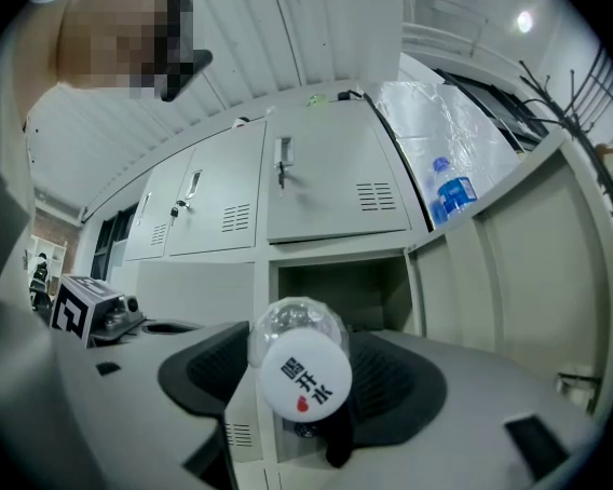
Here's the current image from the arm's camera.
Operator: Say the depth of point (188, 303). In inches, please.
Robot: 9.8 inches
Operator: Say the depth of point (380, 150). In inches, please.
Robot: 12.6 inches
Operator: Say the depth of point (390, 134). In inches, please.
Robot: 13.2 inches
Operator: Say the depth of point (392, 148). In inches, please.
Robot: 12.6 inches
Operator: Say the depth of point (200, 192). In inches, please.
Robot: 15.3 inches
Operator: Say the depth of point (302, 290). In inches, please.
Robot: 26.5 inches
